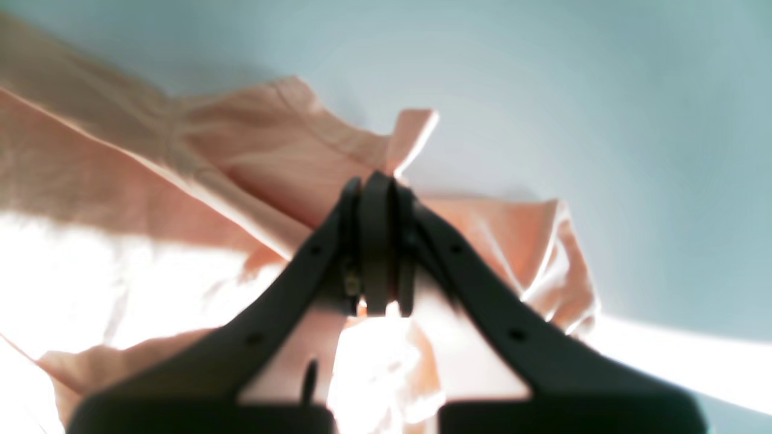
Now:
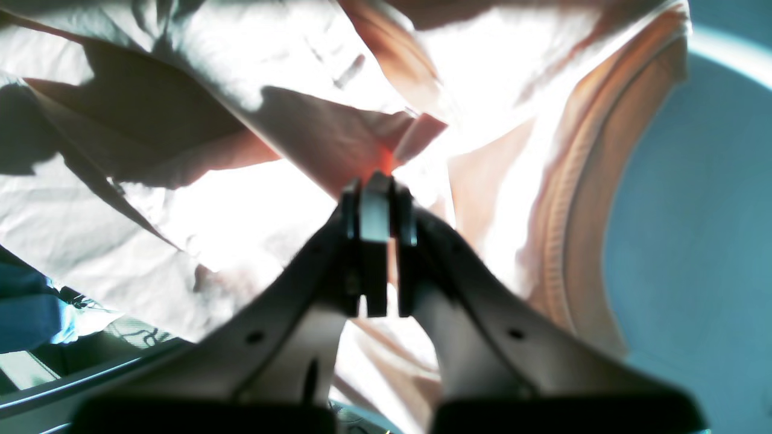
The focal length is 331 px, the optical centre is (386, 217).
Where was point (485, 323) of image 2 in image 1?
on the gripper
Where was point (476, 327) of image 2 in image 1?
on the gripper
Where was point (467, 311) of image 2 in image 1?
on the gripper
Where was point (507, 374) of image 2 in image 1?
on the gripper
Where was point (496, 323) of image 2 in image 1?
on the gripper
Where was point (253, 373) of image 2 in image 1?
on the gripper
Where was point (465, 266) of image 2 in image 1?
on the gripper
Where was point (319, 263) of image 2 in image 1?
on the gripper
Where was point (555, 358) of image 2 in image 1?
on the gripper
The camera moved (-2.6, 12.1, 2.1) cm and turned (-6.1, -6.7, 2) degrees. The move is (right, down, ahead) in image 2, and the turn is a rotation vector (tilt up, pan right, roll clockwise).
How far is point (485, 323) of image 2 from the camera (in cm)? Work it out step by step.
Match in image 1: it moves with the camera, so can't triangulate
Depth ≈ 6.1 cm
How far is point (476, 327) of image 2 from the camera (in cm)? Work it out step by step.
Match in image 1: it moves with the camera, so can't triangulate
Depth ≈ 6.1 cm
